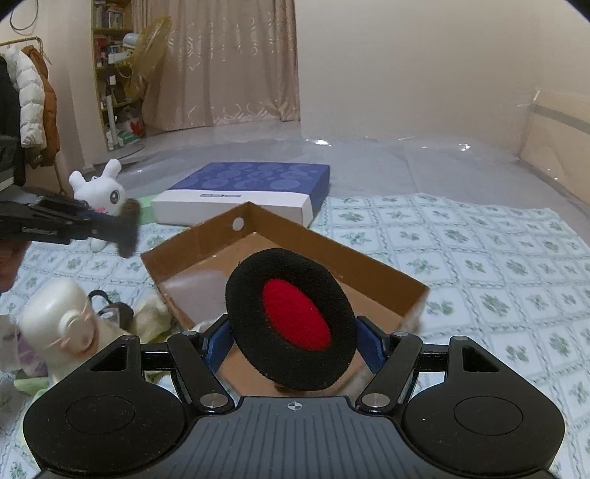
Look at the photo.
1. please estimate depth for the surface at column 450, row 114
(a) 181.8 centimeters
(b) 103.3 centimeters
(b) 103.3 centimeters
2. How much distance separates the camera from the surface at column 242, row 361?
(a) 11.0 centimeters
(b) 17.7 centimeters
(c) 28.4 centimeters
(c) 28.4 centimeters
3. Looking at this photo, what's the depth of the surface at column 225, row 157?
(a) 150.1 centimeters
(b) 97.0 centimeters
(b) 97.0 centimeters
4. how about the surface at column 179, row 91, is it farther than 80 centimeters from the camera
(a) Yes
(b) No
(a) Yes
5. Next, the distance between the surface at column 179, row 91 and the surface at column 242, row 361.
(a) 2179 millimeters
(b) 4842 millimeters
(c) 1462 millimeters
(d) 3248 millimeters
(a) 2179 millimeters
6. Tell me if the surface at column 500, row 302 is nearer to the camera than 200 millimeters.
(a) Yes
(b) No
(b) No
